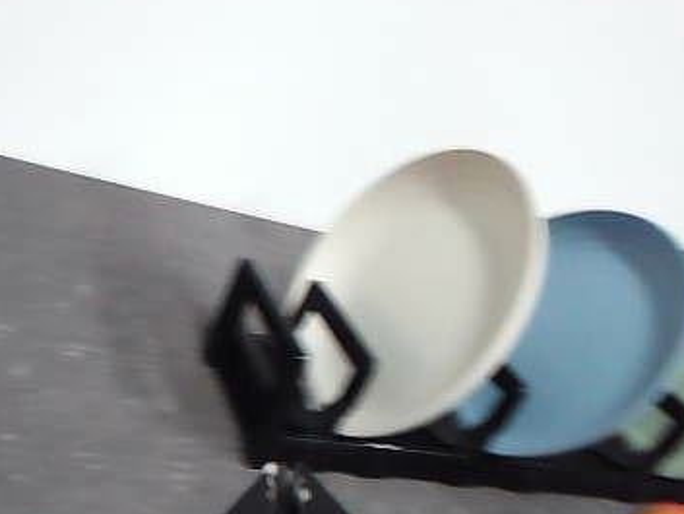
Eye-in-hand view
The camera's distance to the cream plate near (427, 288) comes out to 57.9 centimetres.
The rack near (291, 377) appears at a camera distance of 48.3 centimetres.
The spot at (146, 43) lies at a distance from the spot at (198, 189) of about 14.9 centimetres.
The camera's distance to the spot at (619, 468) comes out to 66.5 centimetres.
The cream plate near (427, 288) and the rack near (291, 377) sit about 13.5 centimetres from each other.
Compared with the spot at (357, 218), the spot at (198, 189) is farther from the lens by 22.2 centimetres.
